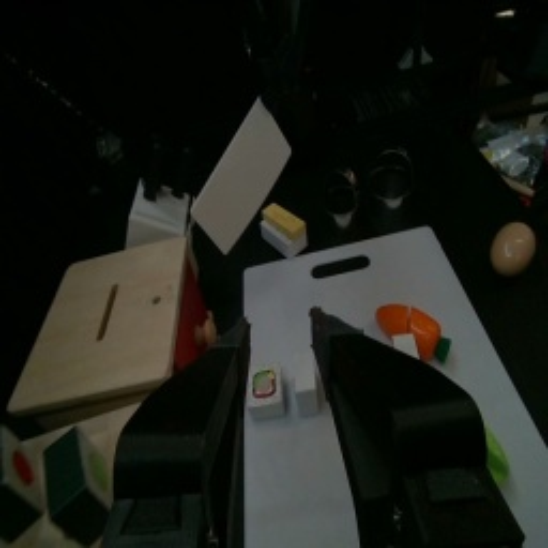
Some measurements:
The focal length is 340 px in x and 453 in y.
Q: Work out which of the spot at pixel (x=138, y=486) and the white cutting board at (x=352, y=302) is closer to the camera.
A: The spot at pixel (x=138, y=486)
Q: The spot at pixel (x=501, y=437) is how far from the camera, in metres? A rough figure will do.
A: 0.32 metres
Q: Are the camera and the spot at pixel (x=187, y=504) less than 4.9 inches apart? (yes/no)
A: Yes
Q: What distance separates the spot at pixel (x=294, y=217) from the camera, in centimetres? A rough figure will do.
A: 53 centimetres
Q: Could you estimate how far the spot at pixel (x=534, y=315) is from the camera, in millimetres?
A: 389 millimetres
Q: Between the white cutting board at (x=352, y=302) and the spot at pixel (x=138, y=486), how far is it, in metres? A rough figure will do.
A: 0.40 metres
